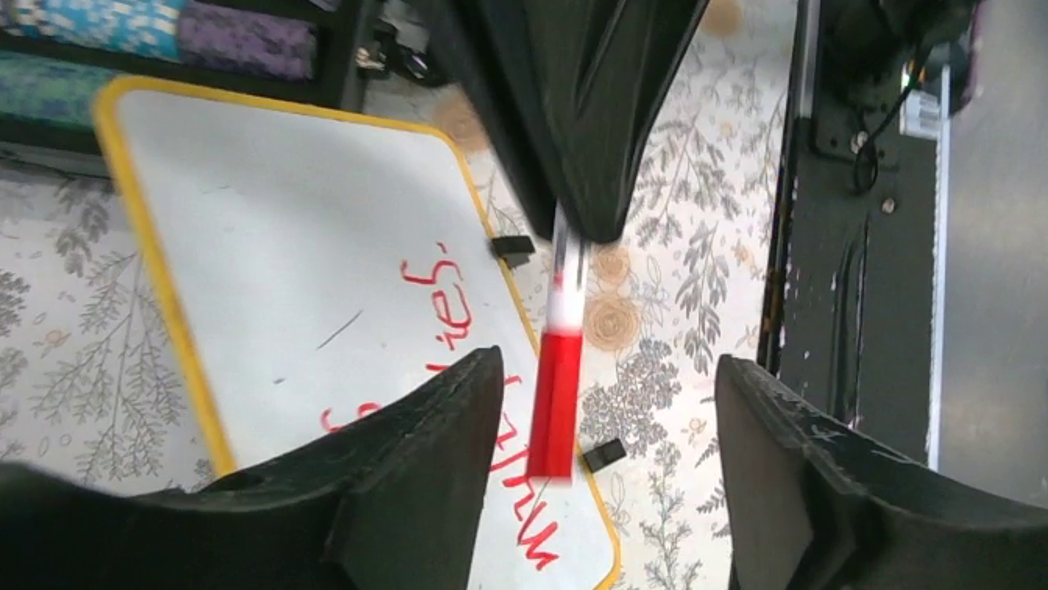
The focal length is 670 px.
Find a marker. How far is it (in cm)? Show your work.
Pixel: (551, 461)
Edges: (548, 477), (575, 235)
Apparent size = sqrt((575 - 548)^2 + (477 - 235)^2) = 244 px
Real size ≈ 6.2 cm
Distance from the camera = focal length * real size / apparent size = 670 * 6.2 / 244 = 17.0 cm
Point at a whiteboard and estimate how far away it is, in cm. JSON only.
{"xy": [334, 286], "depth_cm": 31.3}
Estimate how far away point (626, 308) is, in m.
0.468
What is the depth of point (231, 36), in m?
0.389
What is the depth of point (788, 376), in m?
0.478
